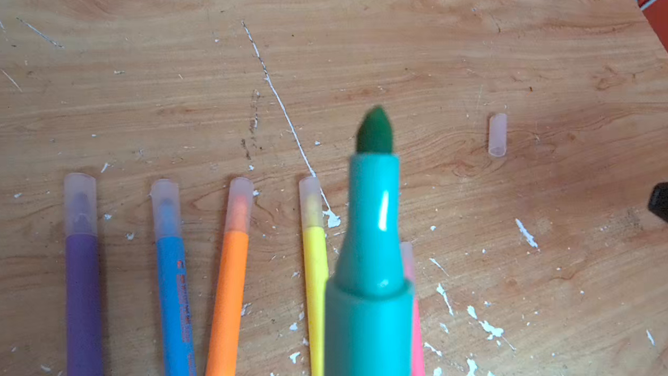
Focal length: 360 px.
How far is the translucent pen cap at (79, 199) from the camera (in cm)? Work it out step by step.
Actual size ≈ 3.6 cm
Edges: (79, 173), (80, 233)
Apparent size = sqrt((80 - 79)^2 + (233 - 173)^2) = 60 px
Depth = focal length * actual size / apparent size = 360 * 3.6 / 60 = 21.6 cm
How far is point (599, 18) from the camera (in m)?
0.473
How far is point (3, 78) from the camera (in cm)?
22.9
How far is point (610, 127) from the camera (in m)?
0.402
